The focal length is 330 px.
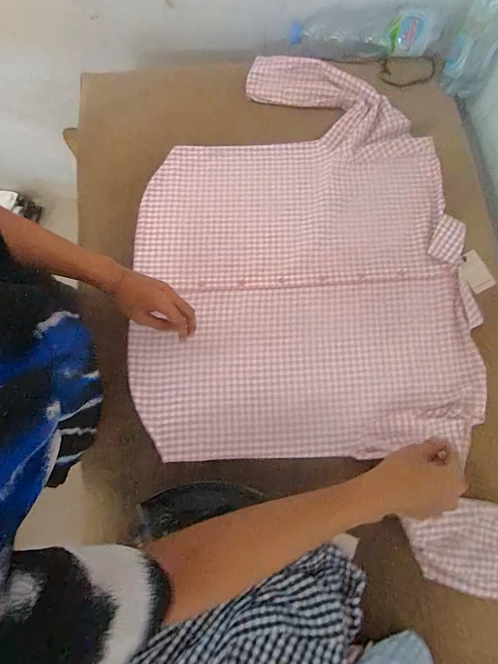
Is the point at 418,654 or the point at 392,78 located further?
the point at 392,78

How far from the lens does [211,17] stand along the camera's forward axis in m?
0.727

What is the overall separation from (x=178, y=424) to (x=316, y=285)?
358mm

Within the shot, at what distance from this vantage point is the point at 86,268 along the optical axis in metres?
0.471

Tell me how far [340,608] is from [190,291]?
1.772 ft

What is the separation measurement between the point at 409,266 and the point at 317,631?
0.601 metres

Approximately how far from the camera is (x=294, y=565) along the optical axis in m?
0.513

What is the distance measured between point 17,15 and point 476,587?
1431 millimetres

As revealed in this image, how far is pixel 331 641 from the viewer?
44.7 centimetres

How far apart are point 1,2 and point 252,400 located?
1.018 meters

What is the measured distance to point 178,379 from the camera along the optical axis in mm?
602

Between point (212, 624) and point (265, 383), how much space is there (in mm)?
358

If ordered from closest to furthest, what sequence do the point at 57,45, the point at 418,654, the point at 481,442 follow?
the point at 418,654
the point at 481,442
the point at 57,45

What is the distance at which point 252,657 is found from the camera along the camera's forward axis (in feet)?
1.449

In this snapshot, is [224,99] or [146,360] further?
[224,99]

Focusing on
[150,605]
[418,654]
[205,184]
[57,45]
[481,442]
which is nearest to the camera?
[150,605]

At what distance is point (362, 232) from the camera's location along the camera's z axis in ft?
2.129

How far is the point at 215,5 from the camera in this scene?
0.702 metres

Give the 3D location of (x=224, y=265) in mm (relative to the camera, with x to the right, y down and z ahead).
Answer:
(-47, -132, 640)

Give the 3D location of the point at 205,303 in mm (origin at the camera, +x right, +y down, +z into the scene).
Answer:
(-81, -56, 623)

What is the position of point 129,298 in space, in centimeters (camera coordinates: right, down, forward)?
(-18.2, -5.3, 50.6)

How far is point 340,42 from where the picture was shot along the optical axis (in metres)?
0.724

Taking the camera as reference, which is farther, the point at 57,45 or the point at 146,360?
the point at 57,45
